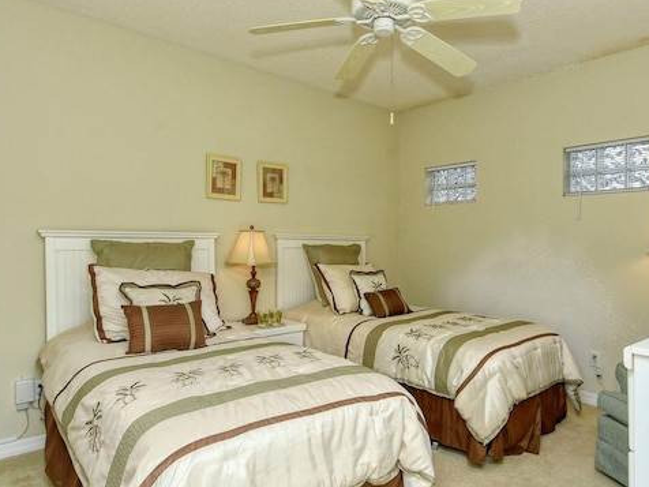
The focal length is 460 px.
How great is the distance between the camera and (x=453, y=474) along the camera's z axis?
2433 mm

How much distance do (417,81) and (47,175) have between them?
9.50ft

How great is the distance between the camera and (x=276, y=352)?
2292mm

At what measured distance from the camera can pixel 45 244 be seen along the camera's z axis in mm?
2870

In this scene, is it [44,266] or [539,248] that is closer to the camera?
[44,266]

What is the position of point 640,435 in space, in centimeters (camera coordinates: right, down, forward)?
(97, 59, 133)

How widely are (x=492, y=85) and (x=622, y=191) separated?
4.82 feet

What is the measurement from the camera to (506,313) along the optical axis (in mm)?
3981

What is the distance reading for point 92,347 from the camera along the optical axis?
8.00 ft

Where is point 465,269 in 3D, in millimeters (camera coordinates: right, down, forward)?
(1363, 250, 4304)

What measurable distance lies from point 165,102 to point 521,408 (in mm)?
3149

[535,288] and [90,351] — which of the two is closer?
[90,351]

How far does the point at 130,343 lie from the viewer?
2.37 meters

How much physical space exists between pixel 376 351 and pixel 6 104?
268cm

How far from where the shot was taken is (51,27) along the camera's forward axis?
294 cm

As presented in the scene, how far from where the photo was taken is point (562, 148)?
3.64 metres

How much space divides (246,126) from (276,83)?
1.65ft

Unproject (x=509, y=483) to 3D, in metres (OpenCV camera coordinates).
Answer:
(0.97, 1.26, 2.31)

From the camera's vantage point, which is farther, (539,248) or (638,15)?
(539,248)

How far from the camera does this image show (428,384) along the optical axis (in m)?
2.69

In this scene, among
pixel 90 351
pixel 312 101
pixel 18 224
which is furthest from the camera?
pixel 312 101

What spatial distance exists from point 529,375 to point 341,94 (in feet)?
9.93

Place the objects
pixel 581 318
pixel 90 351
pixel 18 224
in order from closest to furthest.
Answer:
pixel 90 351 → pixel 18 224 → pixel 581 318
